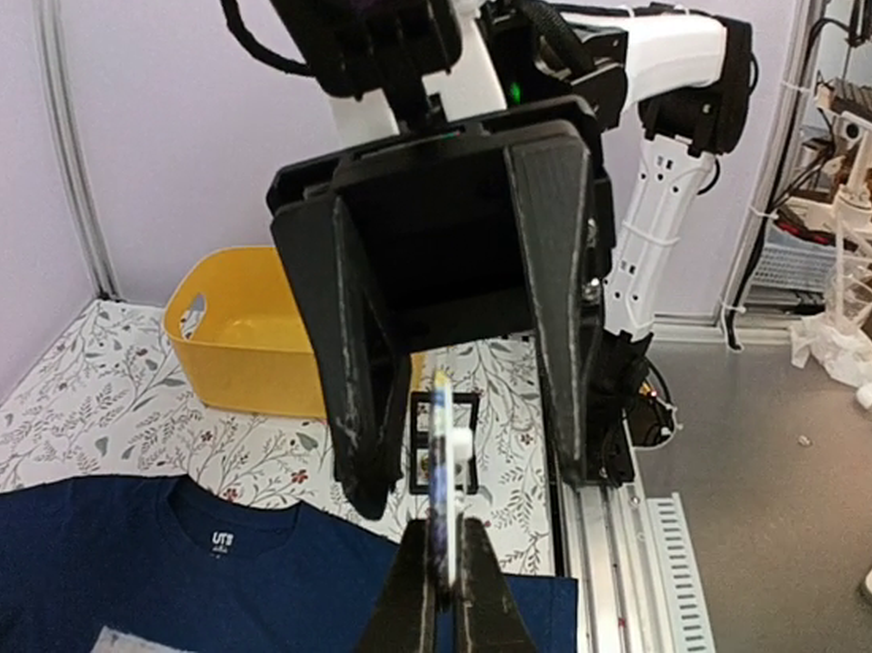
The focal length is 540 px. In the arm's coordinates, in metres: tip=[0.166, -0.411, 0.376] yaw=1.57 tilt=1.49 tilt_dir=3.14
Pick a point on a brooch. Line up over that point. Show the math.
Brooch: pixel (444, 471)
Where the gripper would land: (444, 538)
Error right in the picture: about -0.001 m
Error up in the picture: about 0.001 m
Picture right, in the arm's axes = (cos(yaw), sin(yaw)) = (cos(1.57), sin(1.57)) = (0.001, 1.000)
Picture up, in the arm's axes = (-sin(yaw), cos(yaw)) = (-1.000, 0.001)
Move = error right * picture right + error up * picture up = -0.001 * (0.001, 1.000) + 0.001 * (-1.000, 0.001) = (-0.001, -0.001) m
New position = tip + move = (0.166, -0.411) + (-0.001, -0.001) = (0.165, -0.412) m
Length of the move = sqrt((-0.001)^2 + (-0.001)^2) = 0.001 m
Lined up before the move (within 0.02 m)? 0.001 < 0.02, so yes
